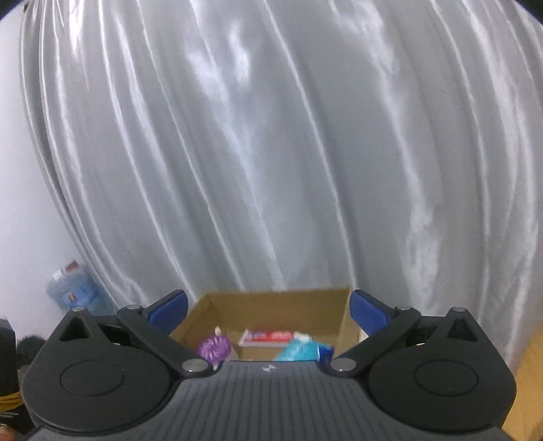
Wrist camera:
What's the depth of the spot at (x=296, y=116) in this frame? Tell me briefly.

Relative to the camera, the spot at (x=296, y=116) sits at a depth of 15.3 inches.

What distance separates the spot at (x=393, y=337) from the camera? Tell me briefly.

From where the picture was taken, the spot at (x=393, y=337) is about 2.6 inches away.

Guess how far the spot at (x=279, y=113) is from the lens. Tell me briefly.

The spot at (x=279, y=113) appears at a camera distance of 15.5 inches.

